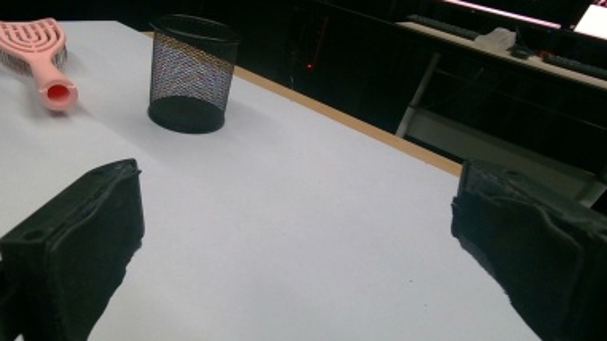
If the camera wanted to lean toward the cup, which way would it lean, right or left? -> left
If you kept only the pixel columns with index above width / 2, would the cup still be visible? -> no
